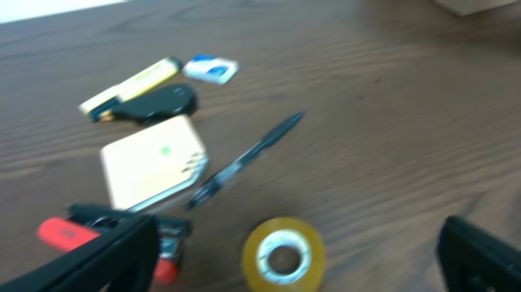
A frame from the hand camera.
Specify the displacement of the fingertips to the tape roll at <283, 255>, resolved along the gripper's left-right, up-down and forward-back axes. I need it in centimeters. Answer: 1 centimetre to the left, then 11 centimetres down, then 8 centimetres forward
